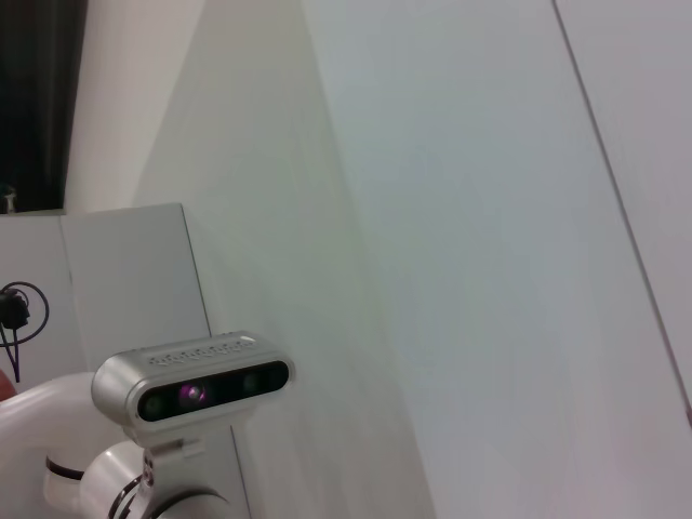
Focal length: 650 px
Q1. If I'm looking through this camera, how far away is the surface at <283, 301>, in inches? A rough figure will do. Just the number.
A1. 44

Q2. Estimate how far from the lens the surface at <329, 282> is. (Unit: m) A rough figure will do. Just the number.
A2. 0.97

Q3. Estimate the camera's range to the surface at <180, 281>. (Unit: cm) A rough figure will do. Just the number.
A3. 147

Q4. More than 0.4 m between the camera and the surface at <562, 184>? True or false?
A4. True.

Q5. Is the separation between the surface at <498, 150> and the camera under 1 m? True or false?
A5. True.

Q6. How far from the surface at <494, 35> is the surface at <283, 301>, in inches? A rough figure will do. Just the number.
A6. 25

